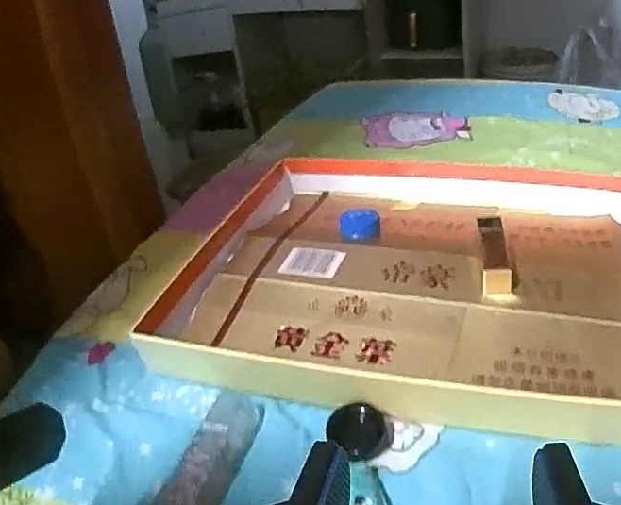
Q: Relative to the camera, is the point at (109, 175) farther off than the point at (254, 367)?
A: Yep
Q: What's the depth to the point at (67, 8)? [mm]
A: 395 mm
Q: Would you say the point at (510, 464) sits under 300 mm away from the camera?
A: Yep
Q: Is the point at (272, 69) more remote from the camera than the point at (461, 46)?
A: Yep
